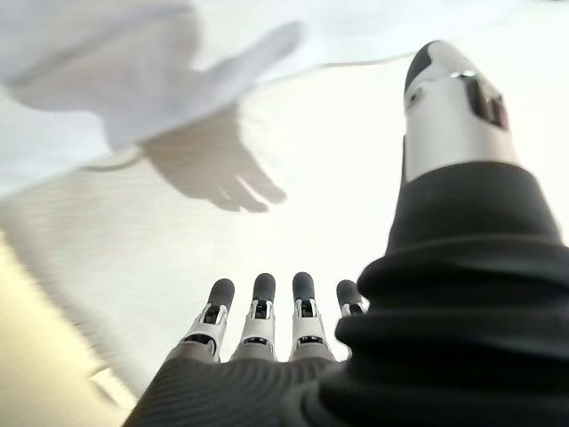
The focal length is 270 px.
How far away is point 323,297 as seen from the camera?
0.859ft

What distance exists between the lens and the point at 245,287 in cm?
24.4

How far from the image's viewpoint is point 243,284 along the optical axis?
9.53 inches
